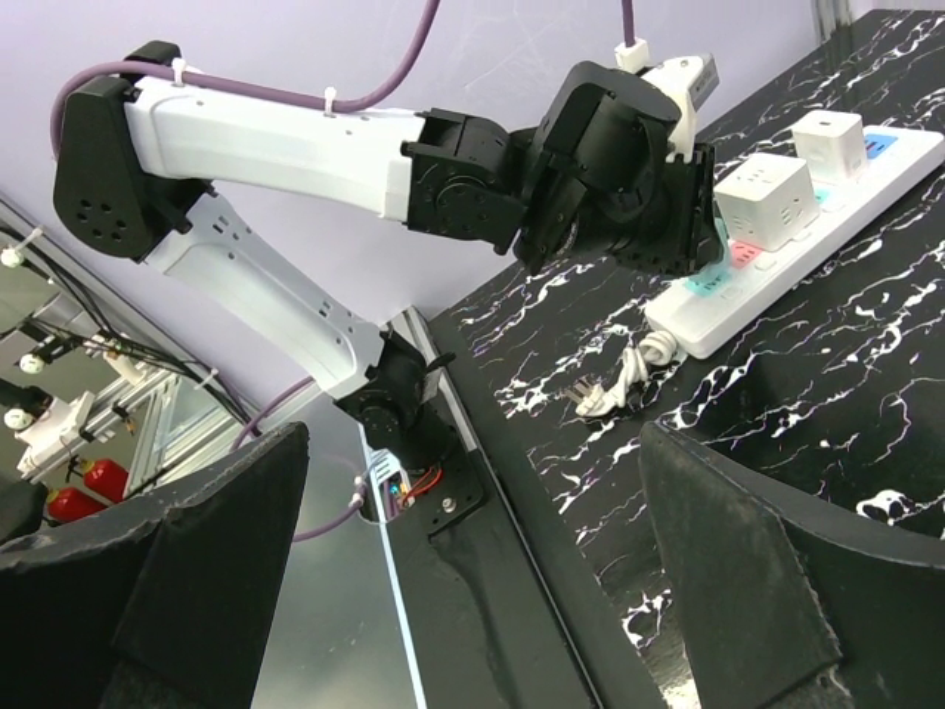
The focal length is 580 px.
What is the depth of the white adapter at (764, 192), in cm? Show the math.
Actual span ≈ 8.8 cm
Endpoints: (751, 155), (783, 243)
Apparent span = √((783 − 751)² + (243 − 155)²) = 94 px
Depth = focal length × actual span / apparent span = 580 × 8.8 / 94 = 54.3 cm
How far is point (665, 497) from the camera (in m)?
0.130
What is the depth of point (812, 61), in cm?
75.7
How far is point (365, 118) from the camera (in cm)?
36.5
